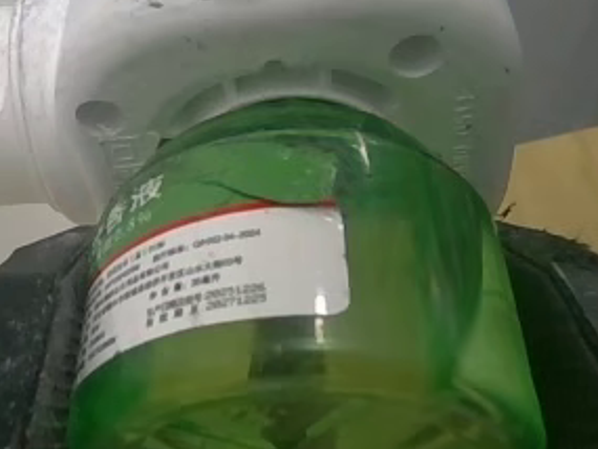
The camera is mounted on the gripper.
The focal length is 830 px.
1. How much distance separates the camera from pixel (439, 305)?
2.7 inches
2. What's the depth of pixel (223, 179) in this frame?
2.8 inches
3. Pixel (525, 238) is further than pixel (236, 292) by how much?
1.1 inches
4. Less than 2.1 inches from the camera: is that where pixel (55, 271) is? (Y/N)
N
